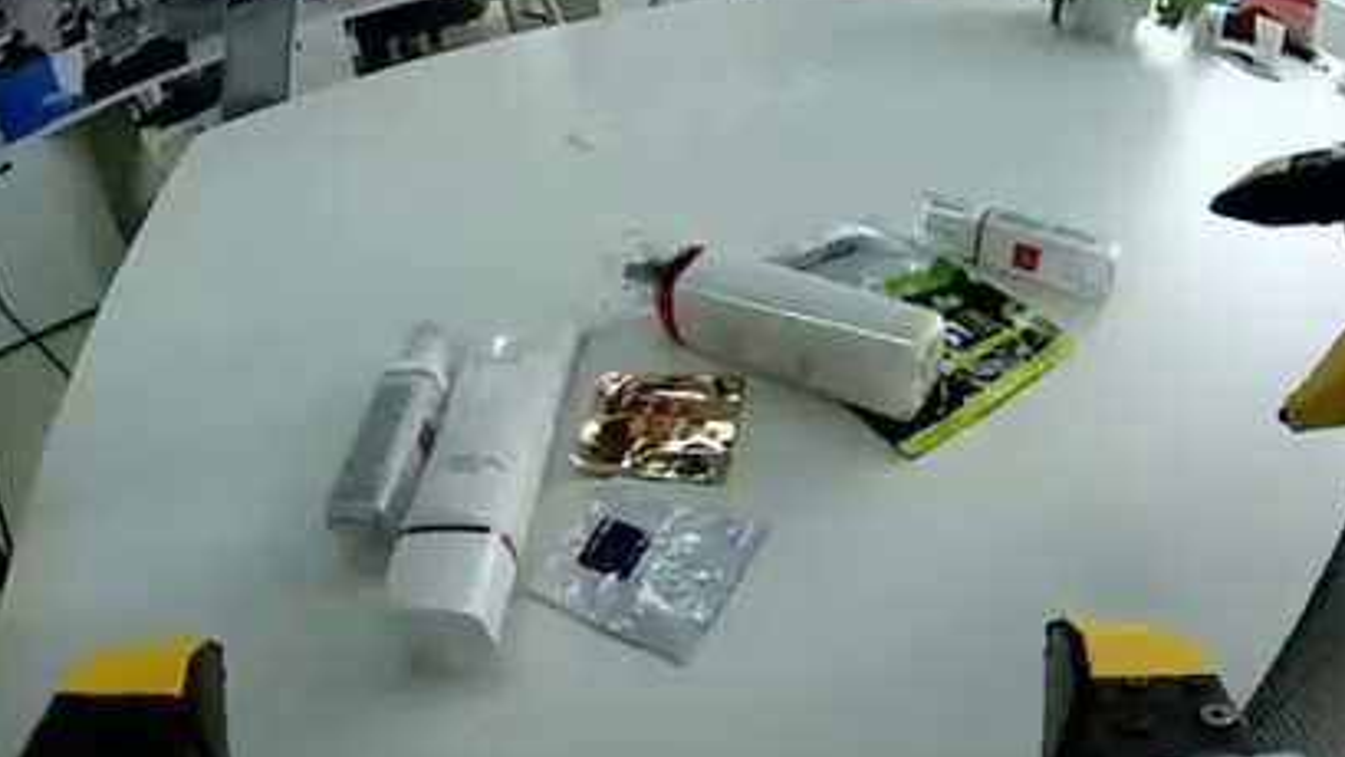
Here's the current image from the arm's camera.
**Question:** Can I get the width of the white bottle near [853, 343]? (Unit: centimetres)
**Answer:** 4.6

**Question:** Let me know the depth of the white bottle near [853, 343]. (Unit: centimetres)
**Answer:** 27.3

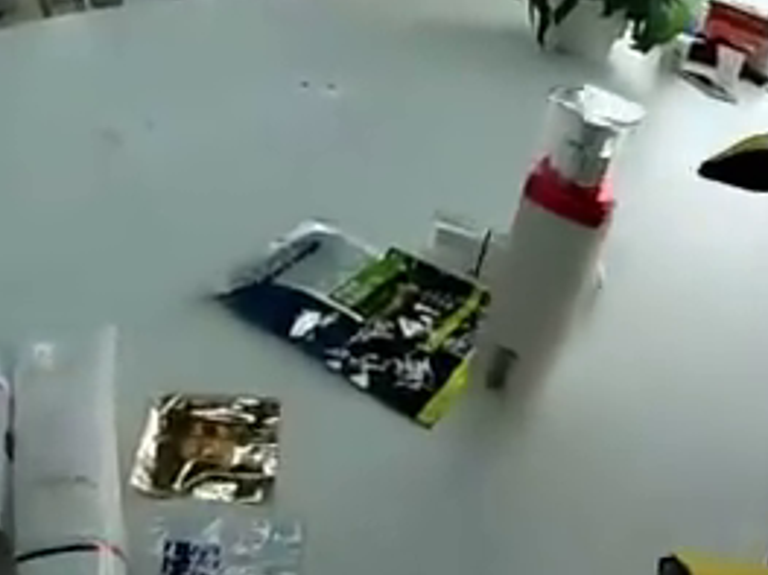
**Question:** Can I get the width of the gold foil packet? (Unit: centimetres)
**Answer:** 6.3

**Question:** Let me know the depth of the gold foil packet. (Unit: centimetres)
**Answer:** 27.6

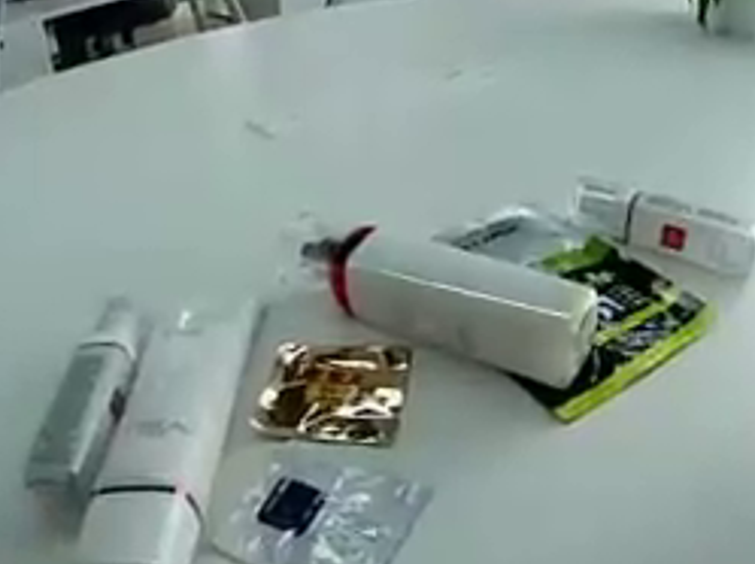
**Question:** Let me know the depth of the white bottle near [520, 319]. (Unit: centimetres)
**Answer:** 27.0

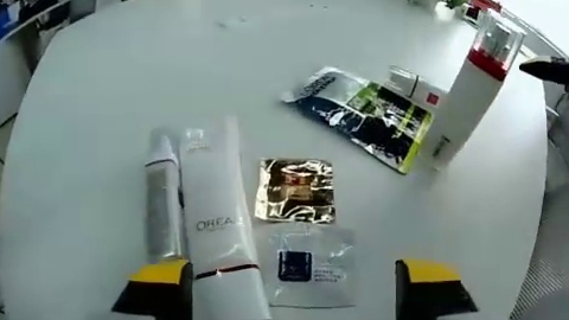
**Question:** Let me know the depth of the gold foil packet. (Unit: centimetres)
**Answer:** 20.4

